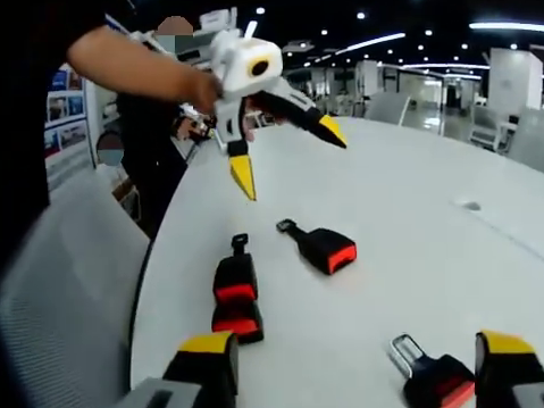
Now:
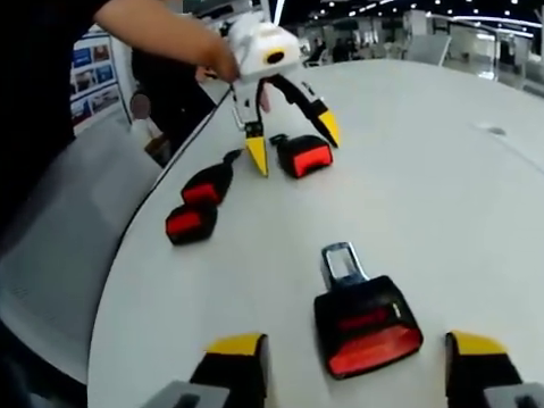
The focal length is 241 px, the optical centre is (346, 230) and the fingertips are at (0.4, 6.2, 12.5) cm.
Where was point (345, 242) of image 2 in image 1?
[406, 334]
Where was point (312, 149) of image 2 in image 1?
[341, 249]
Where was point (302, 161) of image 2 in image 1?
[334, 261]
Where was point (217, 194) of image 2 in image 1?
[253, 292]
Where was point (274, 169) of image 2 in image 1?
[297, 262]
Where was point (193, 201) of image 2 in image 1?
[230, 300]
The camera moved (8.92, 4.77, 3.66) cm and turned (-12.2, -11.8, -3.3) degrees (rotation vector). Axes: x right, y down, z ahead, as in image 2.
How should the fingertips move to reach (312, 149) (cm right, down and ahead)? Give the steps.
Same point in image 1: (341, 249)
Lens distortion: small
With the camera's turn undone = (341, 249) rotated by (12.2, 11.8, 3.3) degrees = (392, 198)
Parallax in x = 392 - 312 = 80 px
Pixels from centre = 392 - 346 = 46 px
Depth = (focal length * move right - pixels from centre * move ahead) / parallax = (241 * 8.92 - 46 * 3.66) / 80 = (2149.72 - 168.36) / 80 = 1981.36 / 80 = 24.8 cm
Right of the camera: about -3.7 cm
Down from the camera: about -8.8 cm
From the fingertips = (right, down, depth) - fingertips = (-3.7, -8.8, 24.8) - (0.4, 6.2, 12.5) = (-4.1, -15.0, 12.3) cm
Between the fingers? no
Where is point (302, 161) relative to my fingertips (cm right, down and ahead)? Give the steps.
Same point in image 1: (334, 261)
Lens distortion: small
With the camera's turn undone = (334, 261) rotated by (12.2, 11.8, 3.3) degrees = (384, 210)
Parallax in x = 384 - 302 = 82 px
Pixels from centre = 384 - 346 = 38 px
Depth = (focal length * move right - pixels from centre * move ahead) / parallax = (241 * 8.92 - 38 * 3.66) / 82 = (2149.72 - 139.08) / 82 = 2010.64 / 82 = 24.5 cm
Right of the camera: about -4.7 cm
Down from the camera: about -7.3 cm
From the fingertips = (right, down, depth) - fingertips = (-4.7, -7.3, 24.5) - (0.4, 6.2, 12.5) = (-5.1, -13.5, 12.0) cm
Between the fingers? no
